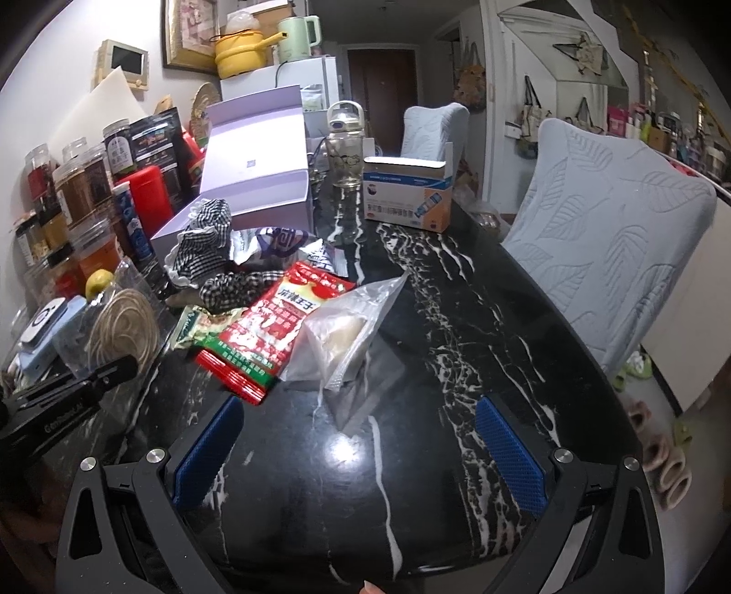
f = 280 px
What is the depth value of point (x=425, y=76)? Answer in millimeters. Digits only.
2655
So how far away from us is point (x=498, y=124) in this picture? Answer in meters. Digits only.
1.484
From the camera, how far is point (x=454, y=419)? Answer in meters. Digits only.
0.151
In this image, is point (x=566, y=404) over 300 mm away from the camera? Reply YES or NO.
NO
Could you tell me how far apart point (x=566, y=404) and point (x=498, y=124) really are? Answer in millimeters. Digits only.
2098
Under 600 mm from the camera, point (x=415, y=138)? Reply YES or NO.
NO
